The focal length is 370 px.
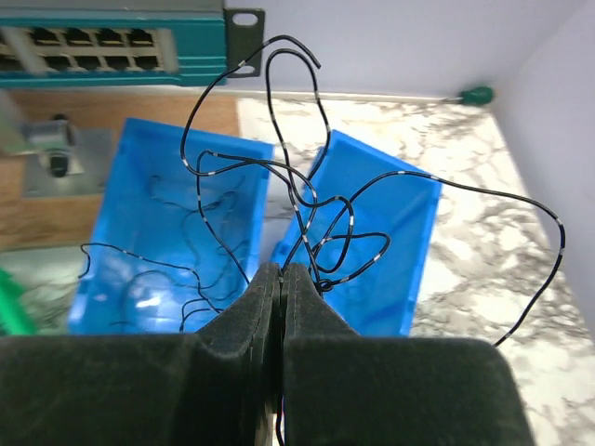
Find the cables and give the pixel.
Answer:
[304,197]

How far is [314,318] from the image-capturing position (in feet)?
0.288

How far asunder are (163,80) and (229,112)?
14.16 inches

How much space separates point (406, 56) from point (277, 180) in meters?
0.299

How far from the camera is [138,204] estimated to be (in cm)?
42.0

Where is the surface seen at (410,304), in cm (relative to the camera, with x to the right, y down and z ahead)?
(11.3, 8.1, 37.2)

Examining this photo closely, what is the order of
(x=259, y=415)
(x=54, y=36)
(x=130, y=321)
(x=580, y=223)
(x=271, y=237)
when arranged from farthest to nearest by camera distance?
(x=580, y=223) → (x=271, y=237) → (x=130, y=321) → (x=54, y=36) → (x=259, y=415)

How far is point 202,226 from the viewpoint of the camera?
45.6 cm

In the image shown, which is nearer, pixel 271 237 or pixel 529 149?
pixel 271 237

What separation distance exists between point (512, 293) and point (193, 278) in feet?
1.503

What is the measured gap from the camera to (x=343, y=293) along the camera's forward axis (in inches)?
18.75

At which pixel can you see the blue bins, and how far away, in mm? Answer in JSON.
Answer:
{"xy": [139, 279], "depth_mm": 419}

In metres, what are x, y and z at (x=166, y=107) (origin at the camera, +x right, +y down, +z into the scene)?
(-0.192, -0.170, 0.523)

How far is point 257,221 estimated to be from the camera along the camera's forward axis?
361 millimetres

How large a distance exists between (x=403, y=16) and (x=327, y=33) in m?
0.111

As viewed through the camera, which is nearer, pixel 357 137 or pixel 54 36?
pixel 54 36

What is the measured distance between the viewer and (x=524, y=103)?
65.6 cm

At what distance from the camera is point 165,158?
41.6 centimetres

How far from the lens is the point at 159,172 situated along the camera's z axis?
0.445 m
